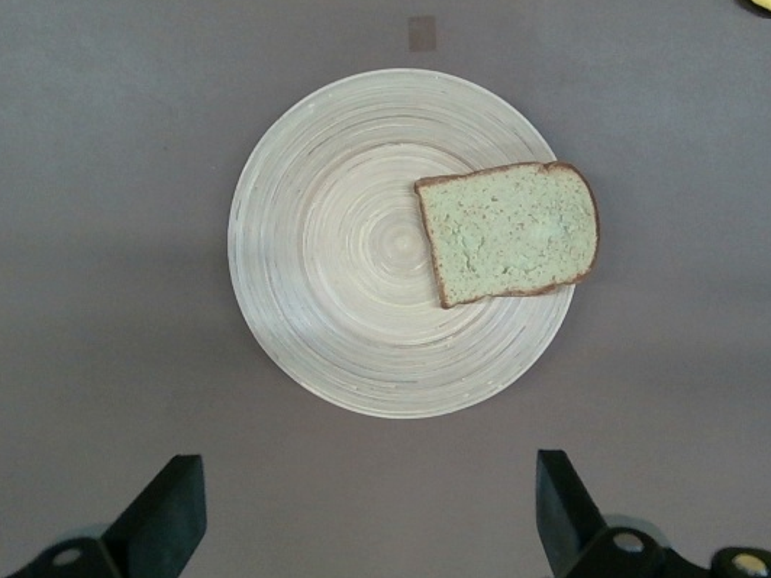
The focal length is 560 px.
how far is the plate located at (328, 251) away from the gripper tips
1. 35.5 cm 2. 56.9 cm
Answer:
1
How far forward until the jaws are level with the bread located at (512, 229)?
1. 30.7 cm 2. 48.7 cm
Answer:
1
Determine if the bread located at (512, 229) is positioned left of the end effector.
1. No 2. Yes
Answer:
1
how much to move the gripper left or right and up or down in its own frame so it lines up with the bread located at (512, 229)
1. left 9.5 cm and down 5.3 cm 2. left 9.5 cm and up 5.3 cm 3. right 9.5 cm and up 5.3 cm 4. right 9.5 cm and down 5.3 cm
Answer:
3
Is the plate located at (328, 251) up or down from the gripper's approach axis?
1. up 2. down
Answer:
1
